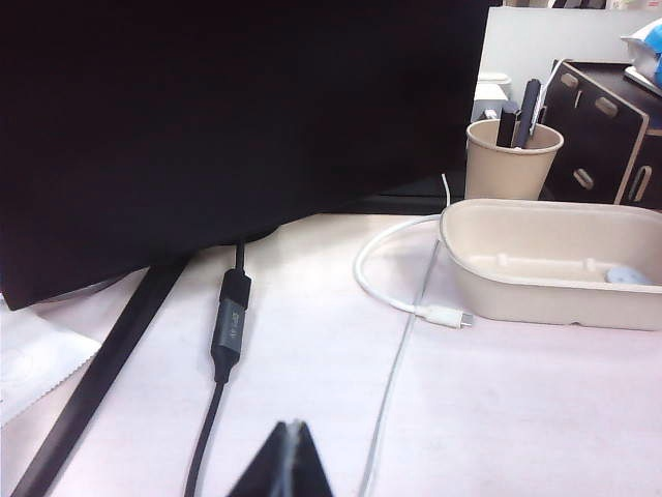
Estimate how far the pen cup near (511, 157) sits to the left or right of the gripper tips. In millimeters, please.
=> 141 right
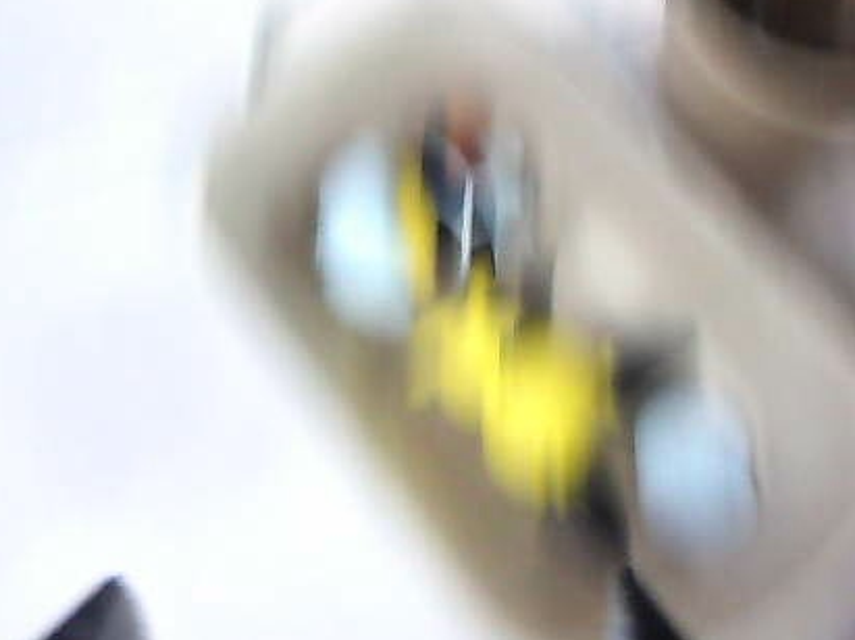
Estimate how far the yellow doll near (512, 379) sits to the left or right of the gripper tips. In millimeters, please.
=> 17 right
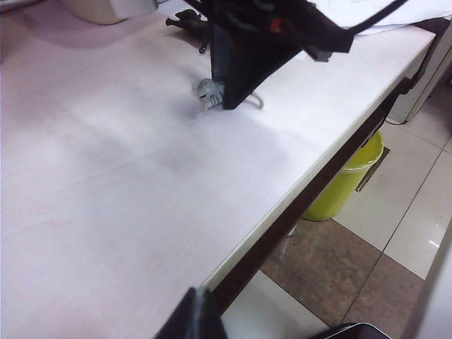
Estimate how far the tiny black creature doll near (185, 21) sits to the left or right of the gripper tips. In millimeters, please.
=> 39 left
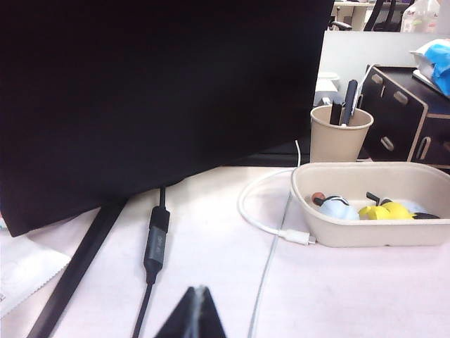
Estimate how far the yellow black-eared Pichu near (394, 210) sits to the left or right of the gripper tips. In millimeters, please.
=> 182 right
